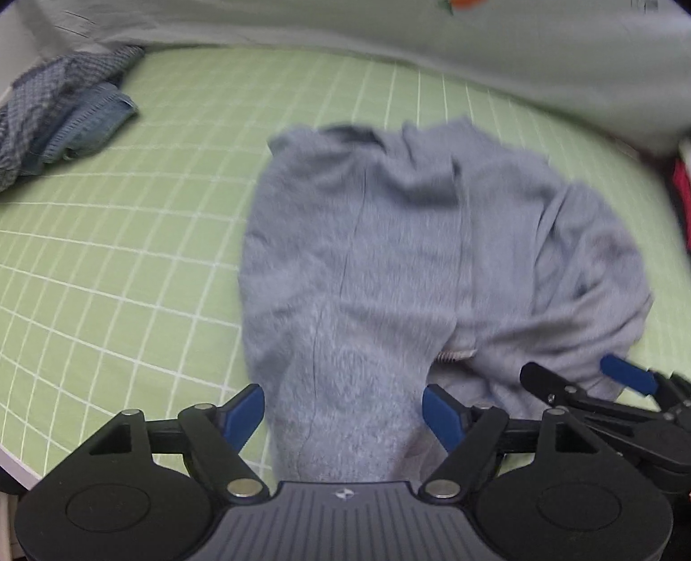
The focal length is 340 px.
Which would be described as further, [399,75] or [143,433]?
[399,75]

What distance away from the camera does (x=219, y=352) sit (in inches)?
9.14

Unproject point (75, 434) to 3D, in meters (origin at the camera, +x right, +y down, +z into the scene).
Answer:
(-0.222, 0.119, 0.186)

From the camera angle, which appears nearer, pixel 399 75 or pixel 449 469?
pixel 449 469

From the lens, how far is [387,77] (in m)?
0.422

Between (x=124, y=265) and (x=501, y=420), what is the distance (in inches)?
12.03

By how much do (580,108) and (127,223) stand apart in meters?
0.680

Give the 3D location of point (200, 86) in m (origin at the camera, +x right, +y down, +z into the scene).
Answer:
(-0.203, -0.282, 0.390)

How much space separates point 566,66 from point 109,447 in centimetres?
63.1

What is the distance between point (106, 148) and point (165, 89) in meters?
0.136

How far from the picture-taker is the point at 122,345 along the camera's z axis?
225 millimetres

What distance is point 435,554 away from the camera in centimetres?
3.9

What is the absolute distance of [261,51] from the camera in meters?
0.443

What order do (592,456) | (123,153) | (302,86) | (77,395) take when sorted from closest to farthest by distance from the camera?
(592,456), (77,395), (123,153), (302,86)

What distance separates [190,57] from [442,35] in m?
0.407

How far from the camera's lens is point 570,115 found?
446 mm

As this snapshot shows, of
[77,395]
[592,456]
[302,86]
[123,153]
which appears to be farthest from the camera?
[302,86]

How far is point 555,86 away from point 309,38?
405 millimetres

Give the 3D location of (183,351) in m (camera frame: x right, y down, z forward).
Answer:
(-0.123, 0.051, 0.230)

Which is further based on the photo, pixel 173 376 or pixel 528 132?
pixel 528 132

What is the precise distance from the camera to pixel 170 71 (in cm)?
41.5

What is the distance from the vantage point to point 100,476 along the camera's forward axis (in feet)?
0.162

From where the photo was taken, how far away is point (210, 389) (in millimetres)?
219
